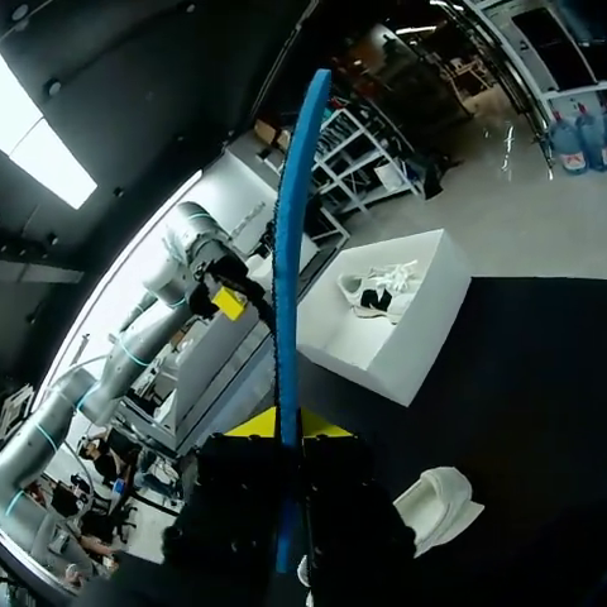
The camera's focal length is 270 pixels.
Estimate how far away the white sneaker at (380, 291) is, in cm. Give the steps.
Real span ≈ 11.8 cm
Opposite edges: (376, 266), (384, 315)
Span in the image = √((384 − 376)² + (315 − 266)²) = 50 px
Depth = focal length × real span / span in the image = 270 × 11.8 / 50 = 63.7 cm
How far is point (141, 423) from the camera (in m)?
1.75
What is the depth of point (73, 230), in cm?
304.4
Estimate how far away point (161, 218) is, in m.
4.04
